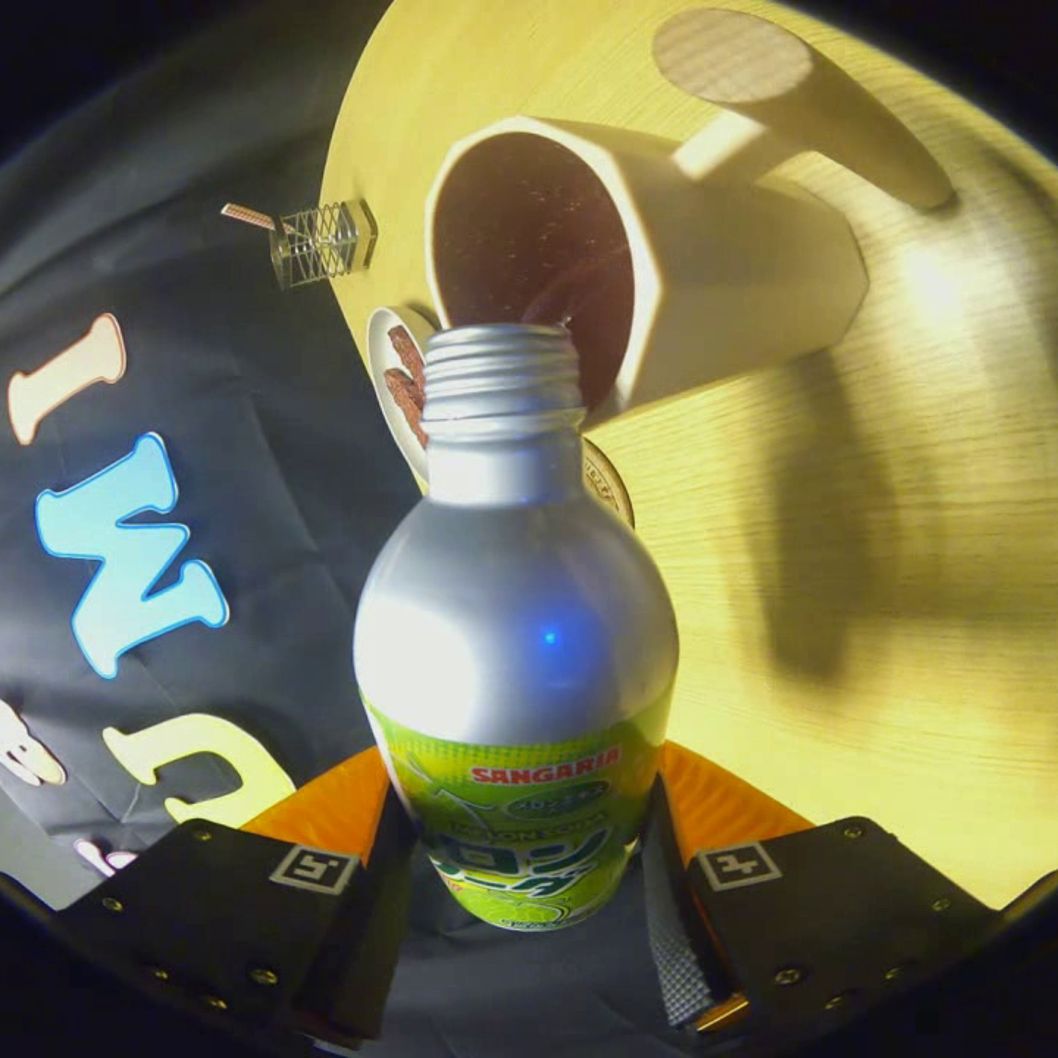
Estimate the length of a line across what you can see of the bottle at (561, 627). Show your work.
Real span ≈ 5.9 cm
Edge pixels: (356, 627), (675, 627)
Span in the image = 675 − 356 = 319 px
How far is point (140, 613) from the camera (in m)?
0.525
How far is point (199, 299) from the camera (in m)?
0.565
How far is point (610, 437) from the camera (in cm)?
25.2
